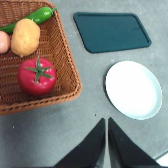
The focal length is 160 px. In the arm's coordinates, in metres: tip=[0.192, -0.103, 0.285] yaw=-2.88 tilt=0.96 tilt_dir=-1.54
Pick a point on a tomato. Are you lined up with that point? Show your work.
Tomato: at (36, 75)
Going straight down, the gripper lands at: (68, 162)
Offset right in the image ≈ -0.090 m
Offset up in the image ≈ 0.141 m
Image right, in the arm's axes = (cos(yaw), sin(yaw)) = (cos(-2.88), sin(-2.88)) = (-0.966, -0.259)
Image up, in the arm's axes = (-sin(yaw), cos(yaw)) = (0.259, -0.966)
Move = offset right × image right + offset up × image up = -0.090 × (-0.966, -0.259) + 0.141 × (0.259, -0.966) = (0.123, -0.113) m
Target = tip + move = (0.192, -0.103) + (0.123, -0.113) = (0.315, -0.216) m
Length of the move = √(0.123² + (-0.113)²) = 0.167 m
Lined up (within 0.02 m)? 0.167 ≥ 0.02, so no
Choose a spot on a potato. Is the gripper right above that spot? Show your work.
Potato: at (25, 36)
Going straight down, the gripper lands at: (68, 162)
Offset right in the image ≈ -0.132 m
Offset up in the image ≈ 0.234 m
Image right, in the arm's axes = (cos(yaw), sin(yaw)) = (cos(-2.88), sin(-2.88)) = (-0.966, -0.259)
Image up, in the arm's axes = (-sin(yaw), cos(yaw)) = (0.259, -0.966)
Move = offset right × image right + offset up × image up = -0.132 × (-0.966, -0.259) + 0.234 × (0.259, -0.966) = (0.188, -0.192) m
Target = tip + move = (0.192, -0.103) + (0.188, -0.192) = (0.380, -0.295) m
Length of the move = √(0.188² + (-0.192)²) = 0.269 m
Lined up (within 0.02 m)? 0.269 ≥ 0.02, so no
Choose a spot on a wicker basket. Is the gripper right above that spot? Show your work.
Wicker basket: at (67, 67)
Going straight down, the gripper lands at: (68, 162)
Offset right in the image ≈ -0.034 m
Offset up in the image ≈ 0.198 m
Image right, in the arm's axes = (cos(yaw), sin(yaw)) = (cos(-2.88), sin(-2.88)) = (-0.966, -0.259)
Image up, in the arm's axes = (-sin(yaw), cos(yaw)) = (0.259, -0.966)
Move = offset right × image right + offset up × image up = -0.034 × (-0.966, -0.259) + 0.198 × (0.259, -0.966) = (0.084, -0.182) m
Target = tip + move = (0.192, -0.103) + (0.084, -0.182) = (0.276, -0.285) m
Length of the move = √(0.084² + (-0.182)²) = 0.200 m
Lined up (within 0.02 m)? 0.200 ≥ 0.02, so no
